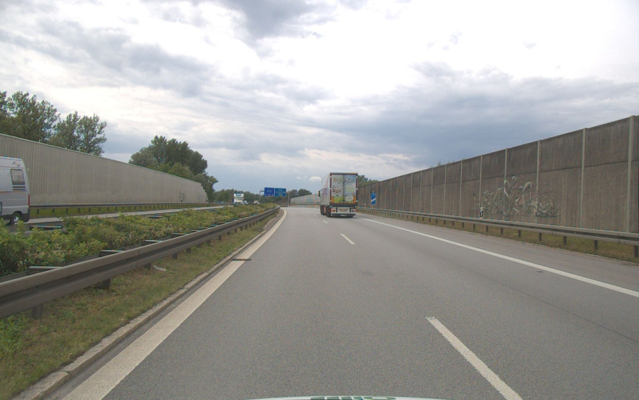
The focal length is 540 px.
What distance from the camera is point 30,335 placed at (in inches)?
209

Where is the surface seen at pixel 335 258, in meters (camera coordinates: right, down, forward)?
(0.29, 1.59, 14.61)

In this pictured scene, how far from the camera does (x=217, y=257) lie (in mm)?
12955

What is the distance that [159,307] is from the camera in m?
7.39

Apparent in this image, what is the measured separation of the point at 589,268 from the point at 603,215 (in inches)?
309

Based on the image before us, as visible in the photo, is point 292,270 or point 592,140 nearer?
point 292,270

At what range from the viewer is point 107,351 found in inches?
209

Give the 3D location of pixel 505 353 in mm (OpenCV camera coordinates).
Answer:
(1874, 1548, 5566)

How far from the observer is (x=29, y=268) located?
609 centimetres

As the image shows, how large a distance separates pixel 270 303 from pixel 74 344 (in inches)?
131

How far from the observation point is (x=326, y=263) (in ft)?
43.6

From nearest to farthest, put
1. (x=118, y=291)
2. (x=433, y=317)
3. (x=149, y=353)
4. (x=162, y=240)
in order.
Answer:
1. (x=149, y=353)
2. (x=433, y=317)
3. (x=118, y=291)
4. (x=162, y=240)

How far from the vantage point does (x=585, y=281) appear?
10713mm

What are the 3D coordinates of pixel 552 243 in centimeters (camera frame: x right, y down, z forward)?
(810, 158, 1909)

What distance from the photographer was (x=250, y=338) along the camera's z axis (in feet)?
19.8

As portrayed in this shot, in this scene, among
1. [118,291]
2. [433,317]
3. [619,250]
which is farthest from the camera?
[619,250]

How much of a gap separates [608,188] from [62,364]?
19136mm

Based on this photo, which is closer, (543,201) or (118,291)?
(118,291)

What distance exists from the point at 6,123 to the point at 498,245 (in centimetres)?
7131

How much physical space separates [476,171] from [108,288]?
2912cm

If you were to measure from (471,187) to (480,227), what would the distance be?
5563mm

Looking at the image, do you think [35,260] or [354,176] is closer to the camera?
[35,260]

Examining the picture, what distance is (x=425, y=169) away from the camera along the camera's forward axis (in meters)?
47.3
